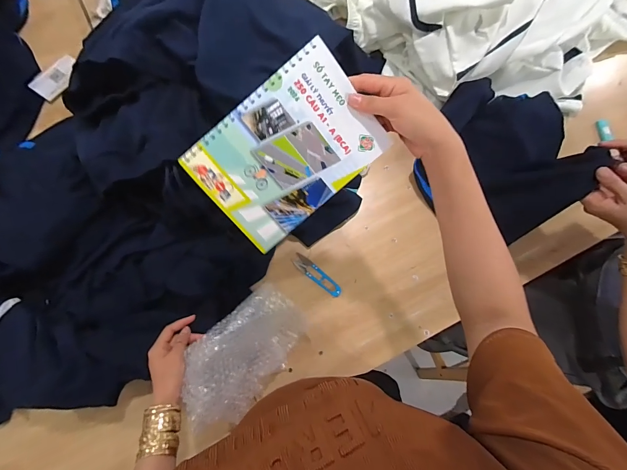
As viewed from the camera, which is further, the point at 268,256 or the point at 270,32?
the point at 268,256

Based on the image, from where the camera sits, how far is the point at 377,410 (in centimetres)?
24.9

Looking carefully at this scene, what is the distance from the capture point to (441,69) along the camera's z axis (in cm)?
66.3

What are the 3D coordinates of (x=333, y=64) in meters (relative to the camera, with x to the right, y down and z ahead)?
(0.022, -0.187, 0.354)

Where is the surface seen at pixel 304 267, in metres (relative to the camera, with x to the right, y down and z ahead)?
(-0.018, 0.067, 0.657)

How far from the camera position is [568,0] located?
639 mm

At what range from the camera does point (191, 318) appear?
22.31 inches

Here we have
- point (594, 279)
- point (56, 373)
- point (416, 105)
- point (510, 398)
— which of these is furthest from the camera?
point (594, 279)

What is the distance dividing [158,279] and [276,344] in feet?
0.76

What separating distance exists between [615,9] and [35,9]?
1381 mm

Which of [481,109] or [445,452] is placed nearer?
[445,452]

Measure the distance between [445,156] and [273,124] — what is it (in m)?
0.19

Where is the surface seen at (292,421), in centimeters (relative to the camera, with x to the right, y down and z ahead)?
(-1.7, 15.3, 26.4)

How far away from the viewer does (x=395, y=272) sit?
2.160 feet

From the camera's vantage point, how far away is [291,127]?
366 millimetres

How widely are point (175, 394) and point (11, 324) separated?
0.997 ft

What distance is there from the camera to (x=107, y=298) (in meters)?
0.52

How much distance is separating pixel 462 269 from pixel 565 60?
664mm

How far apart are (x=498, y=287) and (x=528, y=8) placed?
611 mm

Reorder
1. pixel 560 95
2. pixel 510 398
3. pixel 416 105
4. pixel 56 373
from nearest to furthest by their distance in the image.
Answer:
pixel 510 398, pixel 416 105, pixel 56 373, pixel 560 95

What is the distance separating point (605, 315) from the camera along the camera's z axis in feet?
1.88

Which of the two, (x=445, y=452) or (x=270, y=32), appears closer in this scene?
(x=445, y=452)

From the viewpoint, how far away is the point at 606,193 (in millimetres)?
480
